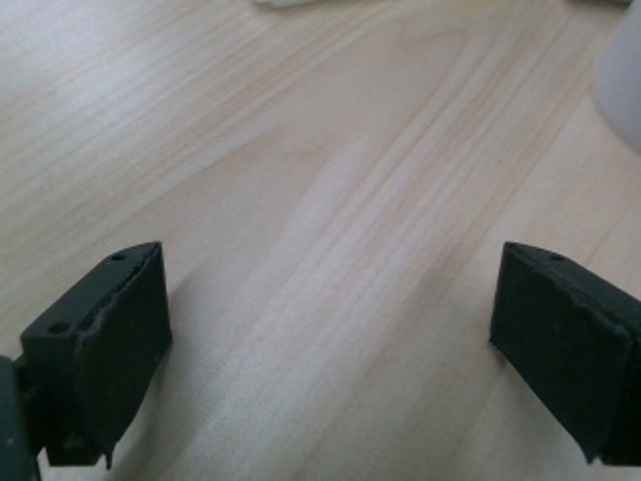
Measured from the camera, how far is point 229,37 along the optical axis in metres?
0.156

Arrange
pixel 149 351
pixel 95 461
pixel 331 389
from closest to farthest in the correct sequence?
pixel 95 461 → pixel 149 351 → pixel 331 389

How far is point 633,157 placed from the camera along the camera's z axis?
0.142 metres

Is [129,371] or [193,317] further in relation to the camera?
[193,317]

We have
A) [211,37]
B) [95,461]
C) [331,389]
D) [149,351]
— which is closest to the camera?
[95,461]

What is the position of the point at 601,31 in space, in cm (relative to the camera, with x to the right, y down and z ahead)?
(10.6, -7.9, 17.1)

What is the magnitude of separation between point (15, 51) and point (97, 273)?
12.2cm

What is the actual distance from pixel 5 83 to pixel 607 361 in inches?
7.04

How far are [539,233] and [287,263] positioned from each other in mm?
71

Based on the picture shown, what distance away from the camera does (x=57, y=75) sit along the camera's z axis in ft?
0.463

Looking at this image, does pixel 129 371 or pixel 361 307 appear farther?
pixel 361 307

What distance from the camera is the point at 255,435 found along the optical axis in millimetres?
94

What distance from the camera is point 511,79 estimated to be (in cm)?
15.5

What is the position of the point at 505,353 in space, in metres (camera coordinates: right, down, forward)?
(0.040, 0.024, 0.097)

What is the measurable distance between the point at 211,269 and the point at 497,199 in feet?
0.275

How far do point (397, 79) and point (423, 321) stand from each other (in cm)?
8.6

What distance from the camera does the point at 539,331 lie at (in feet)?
0.269

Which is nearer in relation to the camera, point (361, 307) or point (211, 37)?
point (361, 307)

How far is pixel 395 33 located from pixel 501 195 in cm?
7.6

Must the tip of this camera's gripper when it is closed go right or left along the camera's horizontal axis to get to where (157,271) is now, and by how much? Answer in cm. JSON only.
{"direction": "left", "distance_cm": 3.3}

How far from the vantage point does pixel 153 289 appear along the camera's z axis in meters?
0.081

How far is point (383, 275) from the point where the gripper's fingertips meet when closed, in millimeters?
15

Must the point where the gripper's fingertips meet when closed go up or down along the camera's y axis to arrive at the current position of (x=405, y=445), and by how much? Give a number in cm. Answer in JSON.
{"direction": "down", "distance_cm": 3.7}

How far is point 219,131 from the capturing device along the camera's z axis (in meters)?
0.134

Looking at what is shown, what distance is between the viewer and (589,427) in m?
0.070

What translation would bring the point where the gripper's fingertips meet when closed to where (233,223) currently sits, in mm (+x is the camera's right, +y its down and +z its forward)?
(-25, -12, 5)

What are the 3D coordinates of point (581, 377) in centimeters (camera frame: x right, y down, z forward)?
(4.1, 2.2, 7.2)
